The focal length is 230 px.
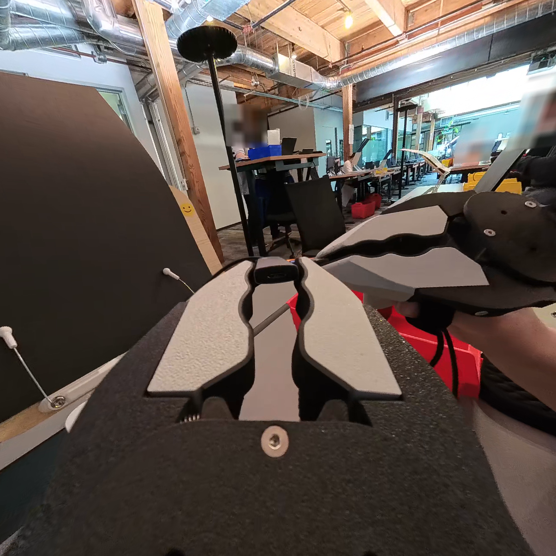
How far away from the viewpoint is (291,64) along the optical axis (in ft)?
13.97

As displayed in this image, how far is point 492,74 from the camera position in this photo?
4.66m

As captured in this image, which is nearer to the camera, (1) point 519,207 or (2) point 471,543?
(2) point 471,543

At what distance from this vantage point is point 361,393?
0.06 m

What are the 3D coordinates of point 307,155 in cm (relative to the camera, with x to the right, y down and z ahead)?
(33.3, -138.8, 264.1)

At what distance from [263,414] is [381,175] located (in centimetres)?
549.0

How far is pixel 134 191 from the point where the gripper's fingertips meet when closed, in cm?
33.1

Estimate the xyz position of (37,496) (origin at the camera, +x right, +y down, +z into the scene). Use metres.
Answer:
(-0.301, 0.272, 0.291)

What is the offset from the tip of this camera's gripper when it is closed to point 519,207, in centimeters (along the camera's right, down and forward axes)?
(15.8, -3.8, 0.8)

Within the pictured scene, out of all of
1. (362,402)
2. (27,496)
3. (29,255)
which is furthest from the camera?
(27,496)

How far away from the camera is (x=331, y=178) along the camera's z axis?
159.06 inches

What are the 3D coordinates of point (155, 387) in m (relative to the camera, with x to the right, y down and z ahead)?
(-0.033, 0.030, 0.063)

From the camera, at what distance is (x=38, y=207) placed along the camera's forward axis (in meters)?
0.28

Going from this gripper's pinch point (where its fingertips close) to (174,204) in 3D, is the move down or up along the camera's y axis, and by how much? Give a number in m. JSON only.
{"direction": "up", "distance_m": 0.115}

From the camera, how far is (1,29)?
1928mm

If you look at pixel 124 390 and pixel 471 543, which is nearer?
pixel 471 543

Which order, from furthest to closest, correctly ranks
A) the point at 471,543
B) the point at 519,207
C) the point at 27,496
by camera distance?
the point at 27,496
the point at 519,207
the point at 471,543

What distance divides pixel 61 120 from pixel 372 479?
0.52m

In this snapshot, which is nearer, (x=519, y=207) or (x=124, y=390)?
(x=124, y=390)

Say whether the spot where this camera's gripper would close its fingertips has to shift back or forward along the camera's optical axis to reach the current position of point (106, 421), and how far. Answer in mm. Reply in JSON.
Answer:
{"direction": "back", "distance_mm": 88}

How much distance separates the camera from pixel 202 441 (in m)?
0.05

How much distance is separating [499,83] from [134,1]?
6.51 meters

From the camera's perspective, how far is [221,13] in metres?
2.39

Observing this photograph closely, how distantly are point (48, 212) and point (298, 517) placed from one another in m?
0.40

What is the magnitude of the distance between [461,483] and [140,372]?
0.08 meters

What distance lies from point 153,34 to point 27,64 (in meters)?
1.52

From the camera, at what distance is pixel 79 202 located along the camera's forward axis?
12.19 inches
